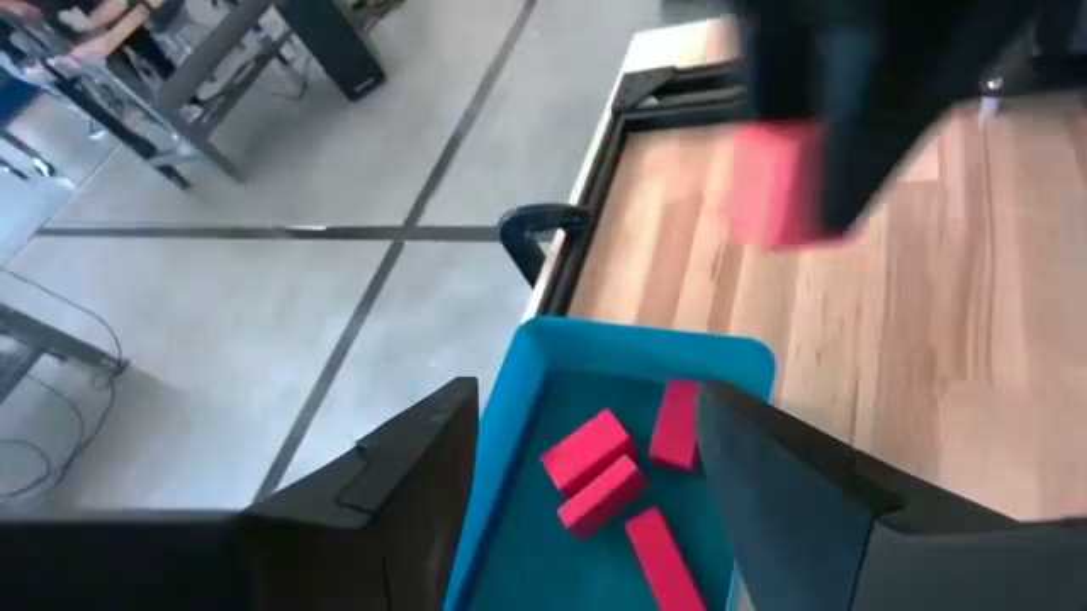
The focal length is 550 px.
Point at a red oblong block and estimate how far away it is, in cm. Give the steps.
Pixel: (608, 493)
Edges: (568, 526), (638, 470)
Span in the image = √((638 - 568)² + (526 - 470)²) = 90 px
Physical span ≈ 5.8 cm
Distance from the camera = focal length · physical span / span in the image = 550 · 5.8 / 90 = 35.4 cm
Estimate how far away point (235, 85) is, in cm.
312.7
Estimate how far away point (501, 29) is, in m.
2.779
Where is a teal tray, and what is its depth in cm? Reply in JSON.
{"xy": [583, 365], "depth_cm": 44.2}
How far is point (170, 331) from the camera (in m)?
2.481
